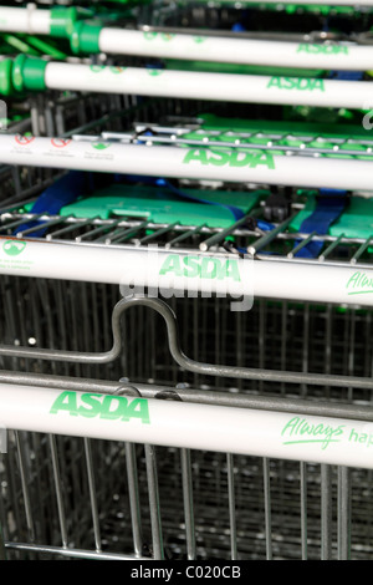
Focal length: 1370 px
What is the distance between the camera and the vertical metal bar @ <154, 502>, in inches? Use a full sentence. Answer: The depth of the vertical metal bar @ <154, 502> is 36.0 in.
I'd like to know the distance between the metal rod @ <92, 494> and the chrome metal bar @ <71, 552>. (Unit: inches) Use a full sentence. Answer: distance from the metal rod @ <92, 494> to the chrome metal bar @ <71, 552> is roughly 1.8 in
Is the chrome metal bar @ <71, 552> out past 20 in from the camera? Answer: yes
Distance of the blue plastic part @ <322, 219> from the lens, in inches? Use a full sentence. Answer: In this image, the depth of the blue plastic part @ <322, 219> is roughly 42.8 in.
Which is closer: the spot at <327, 427>, the metal rod @ <92, 494>? Use a full sentence. Answer: Comparing the spot at <327, 427> with the metal rod @ <92, 494>, the nearer to the camera is the spot at <327, 427>.
i need the depth for the spot at <129, 265>
(Unit: inches) Use a full sentence. Answer: Seen from the camera, the spot at <129, 265> lies at a depth of 36.6 in.
